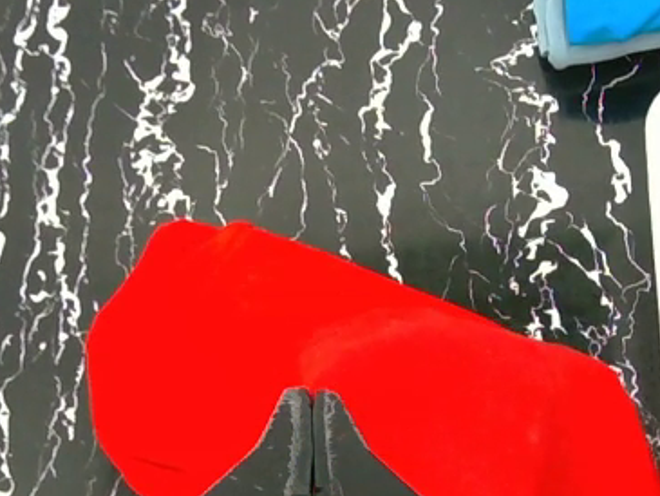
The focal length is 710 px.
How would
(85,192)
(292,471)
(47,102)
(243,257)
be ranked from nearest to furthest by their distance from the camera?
(292,471), (243,257), (85,192), (47,102)

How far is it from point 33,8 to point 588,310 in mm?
645

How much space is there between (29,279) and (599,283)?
19.12 inches

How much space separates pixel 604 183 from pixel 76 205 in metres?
0.458

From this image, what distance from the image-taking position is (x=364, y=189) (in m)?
0.590

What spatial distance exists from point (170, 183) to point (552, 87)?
1.094 feet

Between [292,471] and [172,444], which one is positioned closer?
[292,471]

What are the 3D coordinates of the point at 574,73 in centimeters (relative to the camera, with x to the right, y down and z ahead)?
(19.5, -13.8, 58.2)

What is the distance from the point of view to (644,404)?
47.2cm

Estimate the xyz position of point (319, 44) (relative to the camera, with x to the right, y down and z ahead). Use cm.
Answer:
(-1.0, -18.2, 65.9)

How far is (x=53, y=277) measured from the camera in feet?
2.084

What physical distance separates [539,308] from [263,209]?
241mm

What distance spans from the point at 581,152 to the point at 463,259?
12.3 cm

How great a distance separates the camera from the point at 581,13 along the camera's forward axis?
0.525 metres

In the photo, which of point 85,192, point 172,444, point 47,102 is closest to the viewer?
point 172,444

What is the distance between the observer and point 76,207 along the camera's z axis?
0.659 metres

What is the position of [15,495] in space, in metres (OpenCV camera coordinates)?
(-0.260, 0.204, 0.562)

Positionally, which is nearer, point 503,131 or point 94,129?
point 503,131

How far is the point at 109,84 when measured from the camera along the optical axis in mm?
707

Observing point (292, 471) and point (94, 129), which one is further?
point (94, 129)

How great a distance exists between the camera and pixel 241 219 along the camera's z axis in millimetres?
607

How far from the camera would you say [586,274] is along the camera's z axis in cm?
51.6

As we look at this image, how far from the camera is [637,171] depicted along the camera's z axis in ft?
1.761
